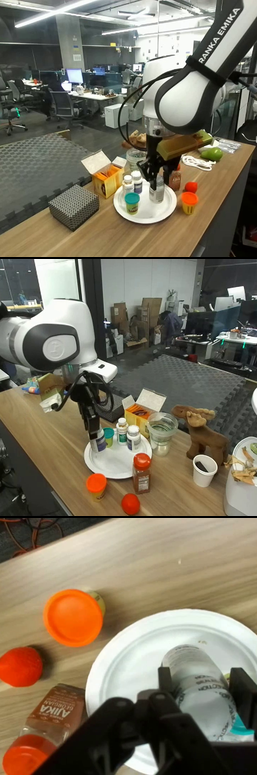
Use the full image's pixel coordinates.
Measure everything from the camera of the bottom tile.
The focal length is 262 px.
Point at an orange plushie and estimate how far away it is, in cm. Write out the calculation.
Location: (18, 667)
Edge pixels: (7, 651), (33, 684)
Size in pixels = √((33 - 7)² + (684 - 651)²) = 42 px
True size ≈ 4.2 cm
Distance = focal length · true size / size in pixels = 262 · 4.2 / 42 = 26.2 cm
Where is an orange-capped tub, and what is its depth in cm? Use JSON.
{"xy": [73, 617], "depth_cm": 23.1}
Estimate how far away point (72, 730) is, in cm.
25.7
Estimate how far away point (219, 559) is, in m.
0.260
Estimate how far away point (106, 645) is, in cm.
27.0
